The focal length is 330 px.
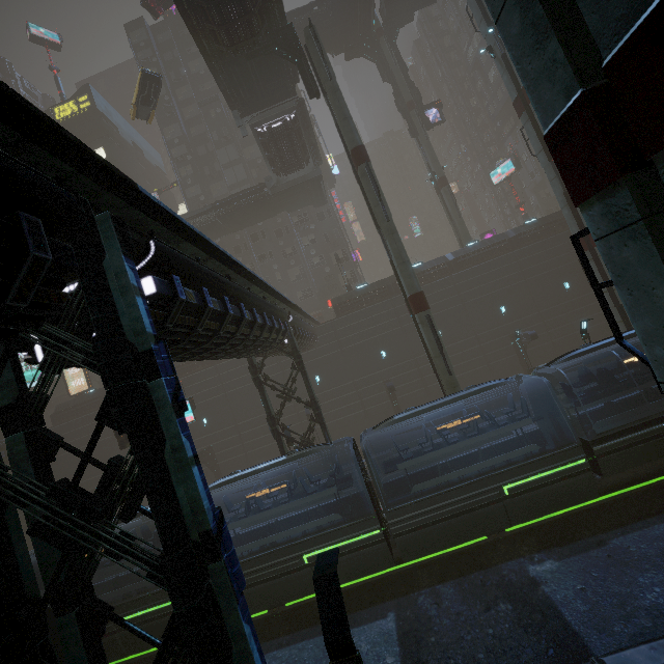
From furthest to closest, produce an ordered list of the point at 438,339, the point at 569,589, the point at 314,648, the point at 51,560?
the point at 438,339 → the point at 314,648 → the point at 569,589 → the point at 51,560

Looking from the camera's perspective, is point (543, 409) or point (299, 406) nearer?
point (543, 409)

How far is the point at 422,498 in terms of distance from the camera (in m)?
13.0

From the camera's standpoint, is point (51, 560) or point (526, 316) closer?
point (51, 560)

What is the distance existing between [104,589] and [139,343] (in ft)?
56.8

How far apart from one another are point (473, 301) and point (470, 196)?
49044mm

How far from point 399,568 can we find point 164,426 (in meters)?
13.5

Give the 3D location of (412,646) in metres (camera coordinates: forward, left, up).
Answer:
(10.63, -2.58, -10.08)

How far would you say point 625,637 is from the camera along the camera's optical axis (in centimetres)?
869

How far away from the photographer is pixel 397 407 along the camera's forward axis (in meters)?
30.3

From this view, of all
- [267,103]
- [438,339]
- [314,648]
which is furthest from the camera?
[267,103]

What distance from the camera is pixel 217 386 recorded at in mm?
32000

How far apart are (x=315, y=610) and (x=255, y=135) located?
32945 millimetres

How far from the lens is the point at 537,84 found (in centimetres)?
441

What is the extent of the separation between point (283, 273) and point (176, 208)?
3405cm

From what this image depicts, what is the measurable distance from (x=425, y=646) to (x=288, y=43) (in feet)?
99.0

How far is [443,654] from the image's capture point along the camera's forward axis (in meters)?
10.0

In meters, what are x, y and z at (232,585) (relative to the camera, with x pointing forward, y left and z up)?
(5.17, 1.54, -3.95)

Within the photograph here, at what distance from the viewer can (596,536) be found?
1221cm

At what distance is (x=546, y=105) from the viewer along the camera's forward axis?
4406 millimetres

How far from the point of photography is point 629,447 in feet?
41.1

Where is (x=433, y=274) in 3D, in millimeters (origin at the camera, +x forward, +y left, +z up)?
(31469, -9588, 5458)

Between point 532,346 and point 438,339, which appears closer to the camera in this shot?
point 438,339
